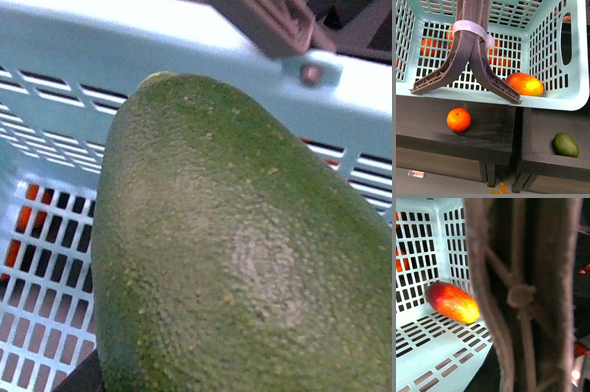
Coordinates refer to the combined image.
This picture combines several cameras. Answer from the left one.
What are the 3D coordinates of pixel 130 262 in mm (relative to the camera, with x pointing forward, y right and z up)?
(69, -10, -10)

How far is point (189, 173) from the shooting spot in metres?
0.072

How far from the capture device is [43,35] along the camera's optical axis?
6.64 inches

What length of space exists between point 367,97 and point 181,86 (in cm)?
7.6

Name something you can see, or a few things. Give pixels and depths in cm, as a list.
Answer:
- avocado (268, 286): 6.0 cm

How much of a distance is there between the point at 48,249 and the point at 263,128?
33.1cm

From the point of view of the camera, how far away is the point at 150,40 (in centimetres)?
15.2

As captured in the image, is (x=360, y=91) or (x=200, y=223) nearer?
(x=200, y=223)

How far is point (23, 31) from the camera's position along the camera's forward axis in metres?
0.170

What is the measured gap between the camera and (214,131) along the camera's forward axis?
78mm

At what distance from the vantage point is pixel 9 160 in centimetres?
35.8

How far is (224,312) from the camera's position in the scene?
59mm

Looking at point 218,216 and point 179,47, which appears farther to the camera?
point 179,47

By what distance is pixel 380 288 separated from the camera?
63 mm

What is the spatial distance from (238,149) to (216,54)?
81 mm

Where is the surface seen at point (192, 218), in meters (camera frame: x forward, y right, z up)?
(0.067, 0.000, -0.003)

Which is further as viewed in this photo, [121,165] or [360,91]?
[360,91]
